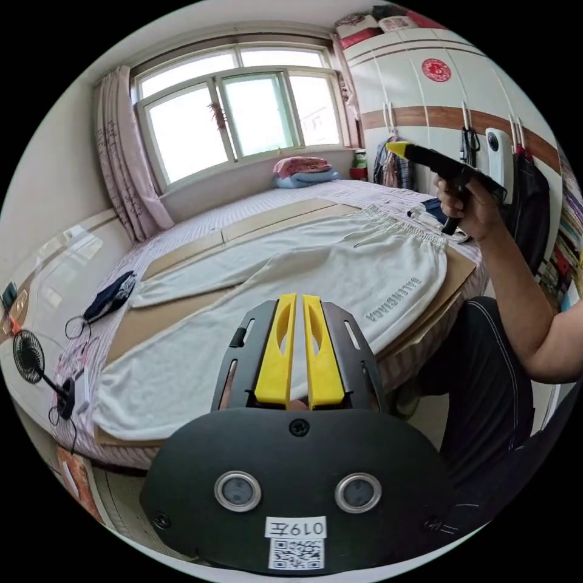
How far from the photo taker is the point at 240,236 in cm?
95.2

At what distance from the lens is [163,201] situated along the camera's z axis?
1790mm

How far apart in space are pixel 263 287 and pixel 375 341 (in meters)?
0.353

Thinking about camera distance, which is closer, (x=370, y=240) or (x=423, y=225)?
(x=370, y=240)

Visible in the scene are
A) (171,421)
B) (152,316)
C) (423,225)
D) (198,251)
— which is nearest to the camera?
(171,421)

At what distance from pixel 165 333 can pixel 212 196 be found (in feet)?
8.104

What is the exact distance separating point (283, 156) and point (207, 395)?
3038 mm

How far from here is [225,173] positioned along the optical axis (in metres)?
2.035

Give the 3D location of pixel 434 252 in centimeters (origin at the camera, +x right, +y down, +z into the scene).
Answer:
(50.0, -15.8, 47.3)

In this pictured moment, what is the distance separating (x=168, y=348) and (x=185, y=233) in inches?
60.58

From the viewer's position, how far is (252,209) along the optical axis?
1540 mm

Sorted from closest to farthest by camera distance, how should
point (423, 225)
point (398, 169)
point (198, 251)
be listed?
point (423, 225) < point (198, 251) < point (398, 169)

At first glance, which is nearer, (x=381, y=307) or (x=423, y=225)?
(x=381, y=307)

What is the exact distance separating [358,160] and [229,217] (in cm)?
272.6

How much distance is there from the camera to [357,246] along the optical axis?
0.576 m

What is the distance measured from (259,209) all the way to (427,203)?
134.3 cm

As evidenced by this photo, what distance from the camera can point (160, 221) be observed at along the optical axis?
1.786 m

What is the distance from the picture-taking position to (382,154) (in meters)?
1.770

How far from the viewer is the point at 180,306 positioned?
1.807 feet

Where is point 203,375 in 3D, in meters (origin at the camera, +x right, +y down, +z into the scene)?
(-0.206, 0.179, 0.335)

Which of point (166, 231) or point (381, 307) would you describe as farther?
point (166, 231)

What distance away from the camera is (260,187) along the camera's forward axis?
235.8cm

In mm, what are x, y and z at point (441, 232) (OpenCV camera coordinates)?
(739, -321, 624)
